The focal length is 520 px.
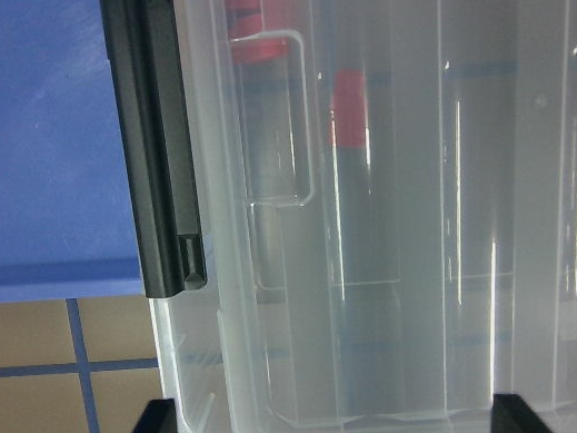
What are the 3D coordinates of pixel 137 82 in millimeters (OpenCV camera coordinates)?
(-73, -64, 252)

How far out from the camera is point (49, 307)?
0.48 m

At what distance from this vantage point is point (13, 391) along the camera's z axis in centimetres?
49.9

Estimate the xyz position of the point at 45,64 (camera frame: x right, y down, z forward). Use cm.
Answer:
(-19.9, -12.5, 42.9)

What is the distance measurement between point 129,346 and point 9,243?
0.463ft

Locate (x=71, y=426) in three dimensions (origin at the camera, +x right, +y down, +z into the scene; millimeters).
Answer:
(-211, 205, 508)

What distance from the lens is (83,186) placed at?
452mm

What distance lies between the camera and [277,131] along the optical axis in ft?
1.43

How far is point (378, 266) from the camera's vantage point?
1.524 feet

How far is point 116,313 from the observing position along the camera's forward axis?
477 mm

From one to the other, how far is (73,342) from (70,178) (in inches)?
6.08

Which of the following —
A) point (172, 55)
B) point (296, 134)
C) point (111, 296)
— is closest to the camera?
point (172, 55)

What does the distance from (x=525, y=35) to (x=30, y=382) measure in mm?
538

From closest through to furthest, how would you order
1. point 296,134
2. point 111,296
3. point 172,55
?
point 172,55
point 296,134
point 111,296

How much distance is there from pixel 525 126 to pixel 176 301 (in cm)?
32.3

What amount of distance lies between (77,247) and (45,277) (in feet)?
0.12

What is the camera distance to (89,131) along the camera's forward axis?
44.1 centimetres

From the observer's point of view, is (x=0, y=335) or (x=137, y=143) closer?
(x=137, y=143)

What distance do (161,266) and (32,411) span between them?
336mm

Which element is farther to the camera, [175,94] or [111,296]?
[111,296]

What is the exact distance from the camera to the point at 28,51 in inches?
16.79

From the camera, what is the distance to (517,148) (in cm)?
43.9
